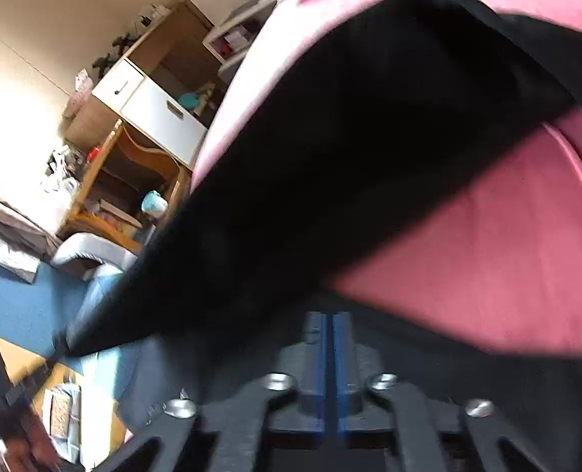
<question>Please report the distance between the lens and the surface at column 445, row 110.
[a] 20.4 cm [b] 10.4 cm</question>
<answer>a</answer>
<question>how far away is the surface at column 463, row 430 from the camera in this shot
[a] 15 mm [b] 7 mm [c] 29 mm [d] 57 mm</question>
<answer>d</answer>
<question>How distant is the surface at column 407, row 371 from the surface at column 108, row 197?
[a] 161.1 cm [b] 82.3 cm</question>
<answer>a</answer>
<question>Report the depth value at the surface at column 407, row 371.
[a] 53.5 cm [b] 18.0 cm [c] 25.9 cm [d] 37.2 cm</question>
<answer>b</answer>
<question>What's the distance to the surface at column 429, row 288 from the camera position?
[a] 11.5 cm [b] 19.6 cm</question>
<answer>b</answer>
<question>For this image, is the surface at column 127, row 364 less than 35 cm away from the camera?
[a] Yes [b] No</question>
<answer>b</answer>
